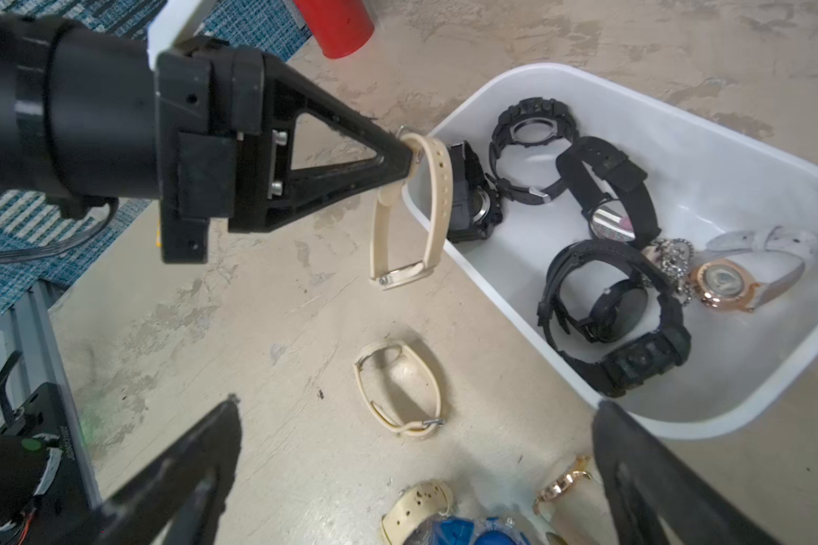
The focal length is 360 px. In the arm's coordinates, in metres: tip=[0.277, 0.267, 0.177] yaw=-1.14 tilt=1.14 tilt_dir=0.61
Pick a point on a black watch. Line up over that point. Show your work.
Black watch: pixel (644, 357)
Where the gripper would land: (512, 477)
Gap right in the image: about 0.079 m
Gap up in the image: about 0.042 m
Image right, in the arm's axes = (cos(yaw), sin(yaw)) = (cos(-1.14), sin(-1.14)) = (0.418, -0.909)
Image up, in the arm's axes = (-sin(yaw), cos(yaw)) = (0.909, 0.418)
Move = gap right * image right + gap up * image up = 0.079 * (0.418, -0.909) + 0.042 * (0.909, 0.418) = (0.071, -0.054) m
Target = tip + move = (0.277, 0.267) + (0.071, -0.054) = (0.348, 0.213) m
Length of the move = sqrt(0.071^2 + (-0.054)^2) = 0.089 m
Lined up already (within 0.02 m)? 0.089 >= 0.02, so no
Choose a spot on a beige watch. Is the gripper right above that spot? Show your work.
Beige watch: pixel (425, 145)
Where the gripper would land: (512, 477)
Gap right in the image: about -0.008 m
Gap up in the image: about 0.134 m
Image right, in the arm's axes = (cos(yaw), sin(yaw)) = (cos(-1.14), sin(-1.14)) = (0.418, -0.909)
Image up, in the arm's axes = (-sin(yaw), cos(yaw)) = (0.909, 0.418)
Move = gap right * image right + gap up * image up = -0.008 * (0.418, -0.909) + 0.134 * (0.909, 0.418) = (0.118, 0.063) m
Target = tip + move = (0.277, 0.267) + (0.118, 0.063) = (0.395, 0.330) m
Length of the move = sqrt(0.118^2 + 0.063^2) = 0.134 m
Lined up (within 0.02 m)? 0.134 >= 0.02, so no
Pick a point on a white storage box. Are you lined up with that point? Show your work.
White storage box: pixel (722, 183)
Where the gripper would land: (512, 477)
Gap right in the image: about 0.159 m
Gap up in the image: about 0.142 m
Image right, in the arm's axes = (cos(yaw), sin(yaw)) = (cos(-1.14), sin(-1.14)) = (0.418, -0.909)
Image up, in the arm's axes = (-sin(yaw), cos(yaw)) = (0.909, 0.418)
Move = gap right * image right + gap up * image up = 0.159 * (0.418, -0.909) + 0.142 * (0.909, 0.418) = (0.196, -0.085) m
Target = tip + move = (0.277, 0.267) + (0.196, -0.085) = (0.473, 0.182) m
Length of the move = sqrt(0.196^2 + (-0.085)^2) = 0.214 m
Lined up (within 0.02 m)? 0.214 >= 0.02, so no
